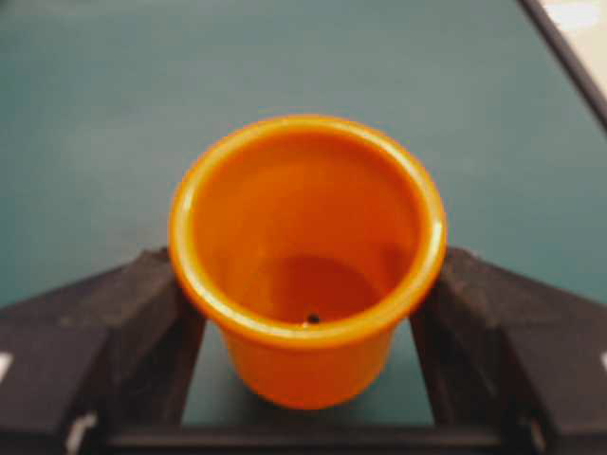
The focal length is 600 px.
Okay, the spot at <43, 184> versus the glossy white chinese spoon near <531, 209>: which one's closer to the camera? No glossy white chinese spoon in view
Does the spot at <540, 114> appear closer to the camera than the cup near <308, 255> in this picture? No
